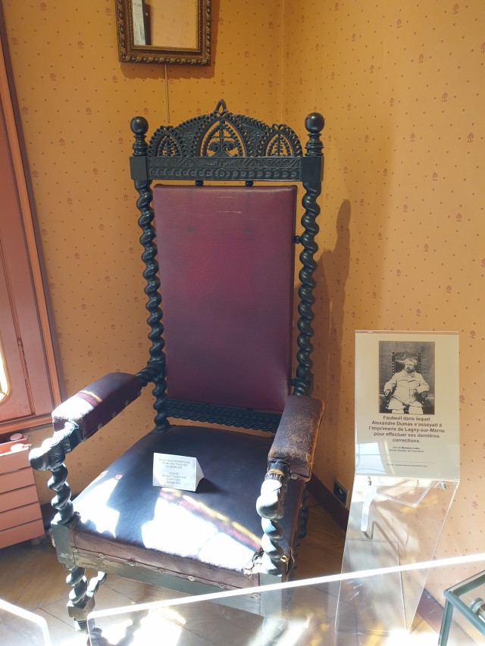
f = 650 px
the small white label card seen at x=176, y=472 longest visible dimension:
0.13 m
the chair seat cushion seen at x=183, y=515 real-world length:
0.56 m
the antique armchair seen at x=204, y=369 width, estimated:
0.64 m
